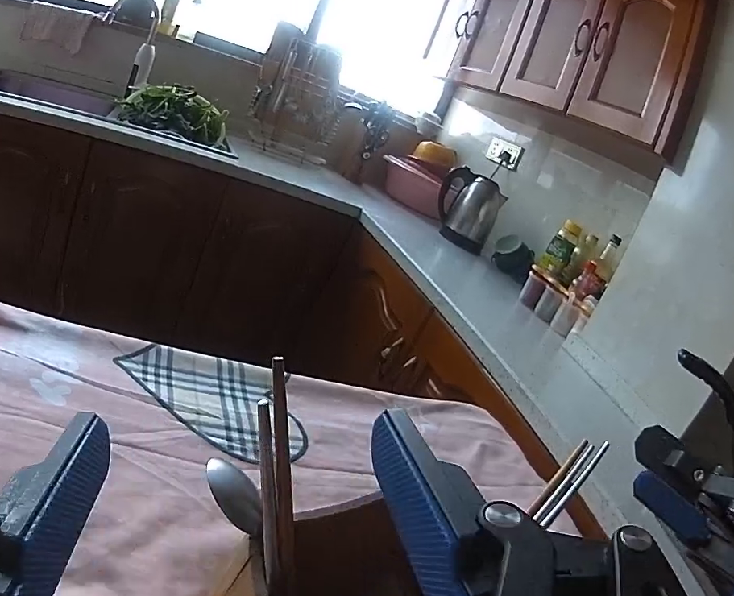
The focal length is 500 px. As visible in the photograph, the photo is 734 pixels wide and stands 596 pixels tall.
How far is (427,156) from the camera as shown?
1739 millimetres

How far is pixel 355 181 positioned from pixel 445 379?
965mm

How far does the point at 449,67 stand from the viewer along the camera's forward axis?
1568 mm

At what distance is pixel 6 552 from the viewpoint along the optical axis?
0.057 metres

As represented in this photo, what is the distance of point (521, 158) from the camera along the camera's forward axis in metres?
1.610

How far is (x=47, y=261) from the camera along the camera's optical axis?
1077mm

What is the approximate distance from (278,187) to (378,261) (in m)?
0.312

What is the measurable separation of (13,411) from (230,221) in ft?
3.130

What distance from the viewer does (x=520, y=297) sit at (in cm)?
122.6

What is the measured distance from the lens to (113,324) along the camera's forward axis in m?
1.230

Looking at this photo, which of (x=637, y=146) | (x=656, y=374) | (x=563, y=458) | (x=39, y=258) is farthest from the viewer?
(x=39, y=258)

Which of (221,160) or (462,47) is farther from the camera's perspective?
(462,47)

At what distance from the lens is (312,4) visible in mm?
1674

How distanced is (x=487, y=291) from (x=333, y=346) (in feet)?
1.336

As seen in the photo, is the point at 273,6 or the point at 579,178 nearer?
the point at 579,178

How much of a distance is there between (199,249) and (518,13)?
1.167 metres

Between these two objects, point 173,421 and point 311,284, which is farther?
point 311,284

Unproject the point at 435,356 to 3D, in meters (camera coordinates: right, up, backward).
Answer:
(0.131, -0.108, -0.927)

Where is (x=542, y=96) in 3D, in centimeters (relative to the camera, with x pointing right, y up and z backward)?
(48.2, 50.3, -116.4)

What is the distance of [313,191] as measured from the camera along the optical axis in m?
1.254

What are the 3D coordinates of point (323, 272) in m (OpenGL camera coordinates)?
(-0.119, 0.069, -1.364)

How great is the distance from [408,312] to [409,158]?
90.3 centimetres

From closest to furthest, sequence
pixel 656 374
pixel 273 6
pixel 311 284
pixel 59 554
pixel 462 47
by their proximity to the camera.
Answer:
pixel 59 554
pixel 656 374
pixel 311 284
pixel 462 47
pixel 273 6
